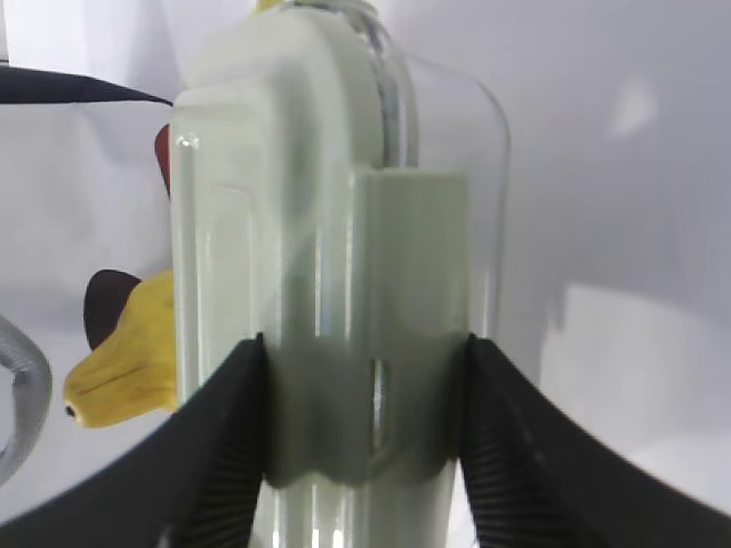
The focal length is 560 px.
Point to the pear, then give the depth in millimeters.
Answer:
(127, 365), 244 millimeters

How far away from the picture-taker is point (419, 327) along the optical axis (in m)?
0.101

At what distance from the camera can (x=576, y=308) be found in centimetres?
15.7

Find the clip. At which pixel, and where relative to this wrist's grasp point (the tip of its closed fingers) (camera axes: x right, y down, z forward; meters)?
(363, 378), offset (0.000, -0.003, -0.021)

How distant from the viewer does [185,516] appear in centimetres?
6.1

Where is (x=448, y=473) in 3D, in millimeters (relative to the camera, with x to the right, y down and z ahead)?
(16, 43, 110)

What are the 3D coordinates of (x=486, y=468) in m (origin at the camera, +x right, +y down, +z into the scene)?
(0.019, 0.035, 0.093)

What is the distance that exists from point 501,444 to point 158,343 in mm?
200

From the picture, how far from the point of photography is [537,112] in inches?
6.22

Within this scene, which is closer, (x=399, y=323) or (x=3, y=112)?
(x=399, y=323)

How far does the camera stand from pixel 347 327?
3.92 inches

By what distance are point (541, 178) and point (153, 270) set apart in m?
0.234

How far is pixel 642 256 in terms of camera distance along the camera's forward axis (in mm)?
141

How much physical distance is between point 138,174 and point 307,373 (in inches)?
9.79

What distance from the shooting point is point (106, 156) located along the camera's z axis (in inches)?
12.16

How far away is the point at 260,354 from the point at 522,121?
4.05 inches

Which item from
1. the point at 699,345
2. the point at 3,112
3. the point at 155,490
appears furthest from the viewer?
the point at 3,112

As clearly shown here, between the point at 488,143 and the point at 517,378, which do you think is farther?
the point at 488,143

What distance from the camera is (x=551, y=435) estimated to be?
0.080 m
